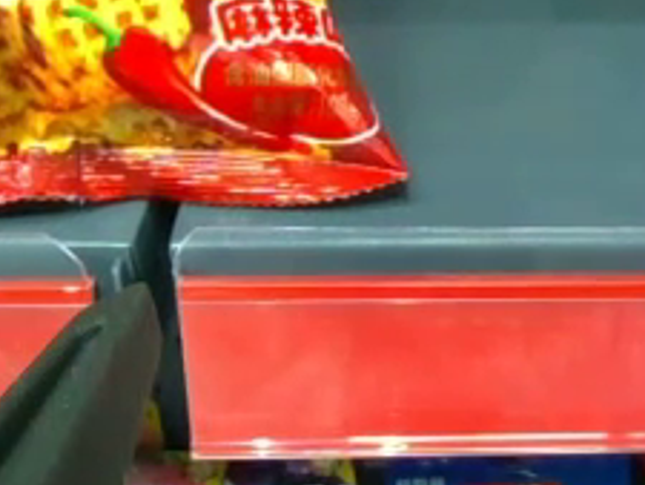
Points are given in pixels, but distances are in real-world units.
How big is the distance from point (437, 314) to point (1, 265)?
11.5 cm

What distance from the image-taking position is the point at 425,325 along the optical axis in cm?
24.8

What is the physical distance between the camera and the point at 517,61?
0.959ft

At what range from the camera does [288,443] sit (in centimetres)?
26.6

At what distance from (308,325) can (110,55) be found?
8.3cm

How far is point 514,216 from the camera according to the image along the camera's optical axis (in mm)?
241

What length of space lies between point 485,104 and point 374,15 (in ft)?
0.219

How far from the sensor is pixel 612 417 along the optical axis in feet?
0.833

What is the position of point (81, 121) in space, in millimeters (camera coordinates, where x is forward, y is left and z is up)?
(262, 61, 31)

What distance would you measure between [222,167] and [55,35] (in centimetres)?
5.0

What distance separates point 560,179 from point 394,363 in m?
0.067

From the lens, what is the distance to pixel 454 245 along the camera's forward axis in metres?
0.240

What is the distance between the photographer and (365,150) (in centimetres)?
25.2

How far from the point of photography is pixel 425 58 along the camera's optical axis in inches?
11.85

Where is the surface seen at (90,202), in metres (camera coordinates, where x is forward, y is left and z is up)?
(0.267, 0.061, 0.010)

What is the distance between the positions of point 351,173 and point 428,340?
0.049 meters

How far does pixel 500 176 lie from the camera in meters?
0.254

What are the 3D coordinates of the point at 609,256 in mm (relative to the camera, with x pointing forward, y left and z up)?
(234, -74, -3)
